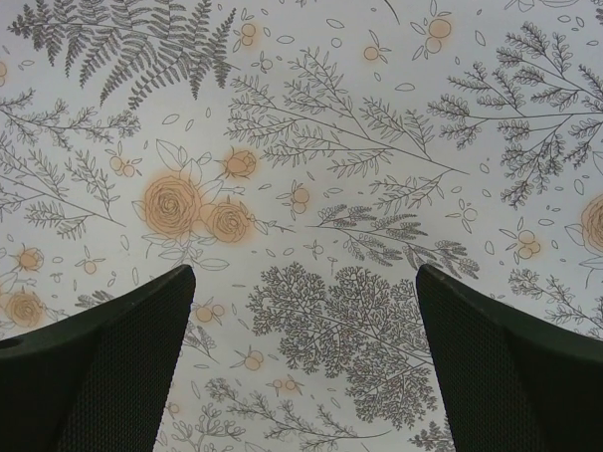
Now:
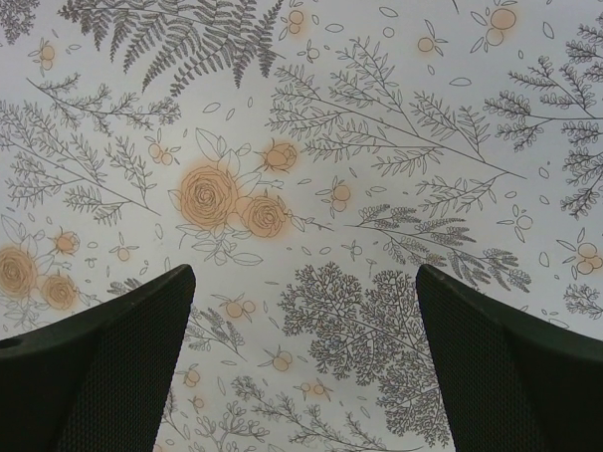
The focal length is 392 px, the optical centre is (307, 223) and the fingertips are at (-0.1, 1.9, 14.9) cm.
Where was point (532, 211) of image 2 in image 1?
[476, 204]
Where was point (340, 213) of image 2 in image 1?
[301, 215]
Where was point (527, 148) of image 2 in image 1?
[469, 146]
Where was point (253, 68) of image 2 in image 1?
[209, 79]
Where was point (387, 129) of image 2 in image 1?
[340, 134]
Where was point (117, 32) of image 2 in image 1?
[71, 47]
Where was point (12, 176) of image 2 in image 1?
out of view
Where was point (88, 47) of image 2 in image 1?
[41, 62]
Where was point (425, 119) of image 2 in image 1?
[375, 123]
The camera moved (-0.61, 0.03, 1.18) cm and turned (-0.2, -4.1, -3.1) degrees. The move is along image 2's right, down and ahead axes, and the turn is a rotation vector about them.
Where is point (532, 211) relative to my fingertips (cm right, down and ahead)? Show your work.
Same point in image 1: (476, 204)
Lens distortion: small
With the camera's turn undone = (476, 204) rotated by (0.2, 4.1, 3.1) degrees = (511, 212)
Parallax in x = 511 − 532 = -21 px
Pixels from centre = 511 − 307 = 204 px
Depth = (focal length × move right − pixels from centre × move ahead) / parallax = (392 × (-0.61) − 204 × 1.18) / (-21) = (-239.12 − 240.72) / (-21) = -479.84 / (-21) = 22.8 cm
Right of the camera ≈ 13.2 cm
Down from the camera ≈ -0.7 cm
Offset = (right, down, depth) − fingertips = (13.2, -0.7, 22.8) − (-0.1, 1.9, 14.9) = (13.3, -2.6, 7.9) cm
Would the fingertips close on that exact spot? no
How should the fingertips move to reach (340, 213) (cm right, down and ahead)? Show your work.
Same point in image 1: (301, 215)
Lens distortion: small, but there's too little parallax to triangulate reliably
Depth ≈ 24.3 cm
Right of the camera = (x − centre x) × depth / focal length = (340 − 307) × 24.3 / 392 = 2.0 cm
Down from the camera = (y − centre y) × depth / focal length = (213 − 223) × 24.3 / 392 = -0.6 cm
Offset = (right, down, depth) − fingertips = (2.0, -0.6, 24.3) − (-0.1, 1.9, 14.9) = (2.1, -2.5, 9.4) cm
Would the fingertips close on that exact spot? no
